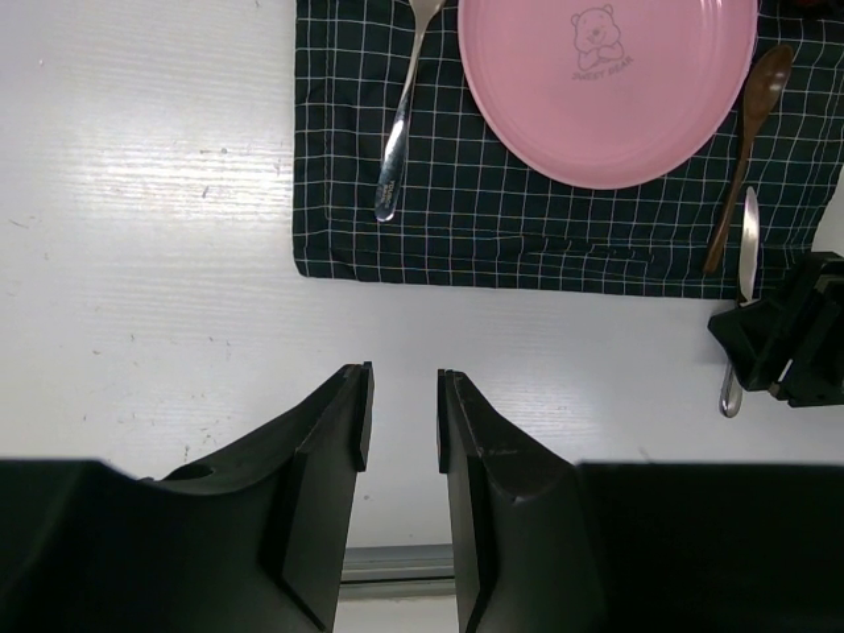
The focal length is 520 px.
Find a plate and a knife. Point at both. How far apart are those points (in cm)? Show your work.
Plate: at (604, 95), depth ≈ 35.0 cm
Knife: at (748, 260), depth ≈ 39.8 cm
Difference in the image plane ≈ 16.7 cm
Depth difference = 39.8 − 35.0 = 4.8 cm
Straight-line distance = √(difference in the image plane² + depth difference²) = √(16.7² + 4.8²) = 17.4 cm
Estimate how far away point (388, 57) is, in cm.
32.6
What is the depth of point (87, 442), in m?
0.36
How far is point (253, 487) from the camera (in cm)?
6.3
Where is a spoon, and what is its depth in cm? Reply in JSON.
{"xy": [772, 71], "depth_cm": 35.7}
